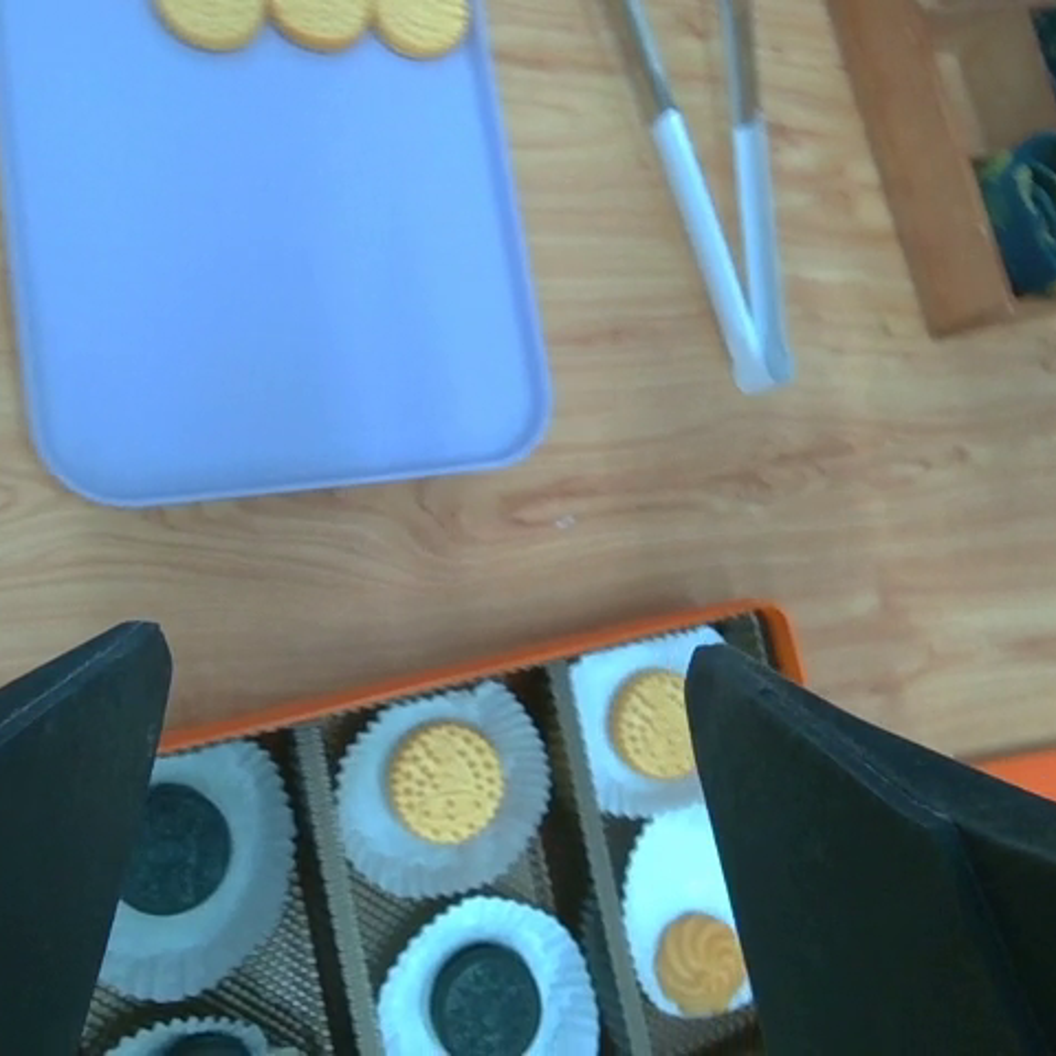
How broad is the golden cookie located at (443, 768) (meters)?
0.049 meters

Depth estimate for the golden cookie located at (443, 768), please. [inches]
15.2 inches

